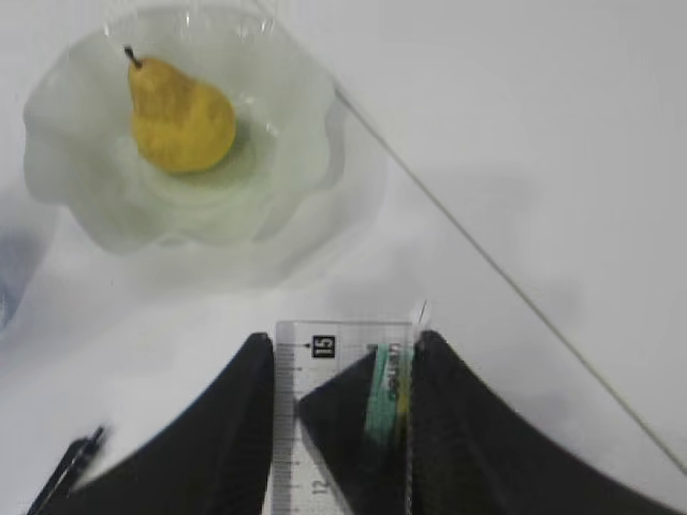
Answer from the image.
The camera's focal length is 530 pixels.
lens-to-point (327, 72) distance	479 millimetres
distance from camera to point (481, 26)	509 millimetres
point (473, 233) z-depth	405 millimetres
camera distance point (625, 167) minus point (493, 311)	61 millimetres
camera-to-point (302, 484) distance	127 millimetres
